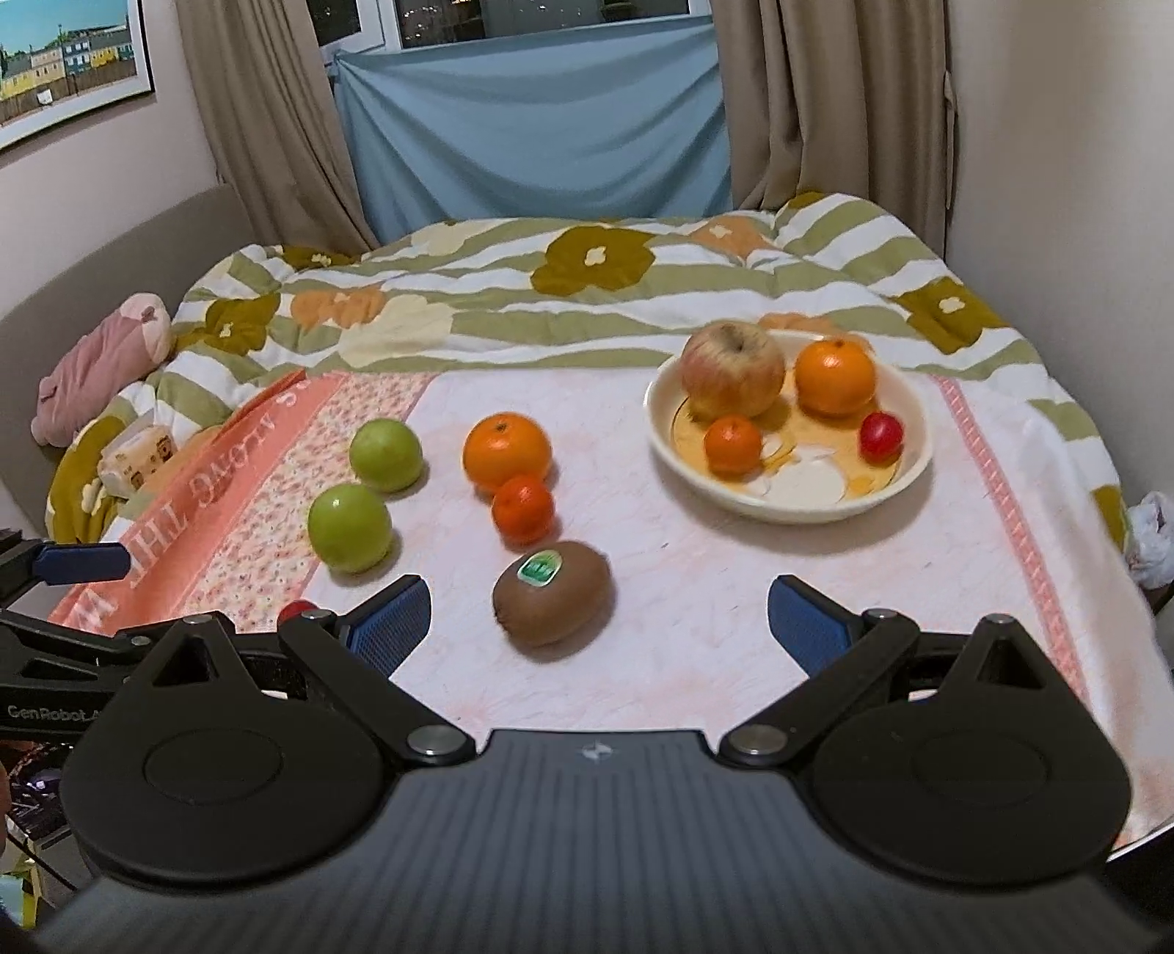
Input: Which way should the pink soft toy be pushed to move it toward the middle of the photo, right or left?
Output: right
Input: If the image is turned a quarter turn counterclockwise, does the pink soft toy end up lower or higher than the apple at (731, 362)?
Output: lower
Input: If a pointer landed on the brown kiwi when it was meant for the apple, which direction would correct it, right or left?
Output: right
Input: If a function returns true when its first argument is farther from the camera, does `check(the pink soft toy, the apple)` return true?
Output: yes
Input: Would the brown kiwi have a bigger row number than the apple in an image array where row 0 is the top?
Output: yes
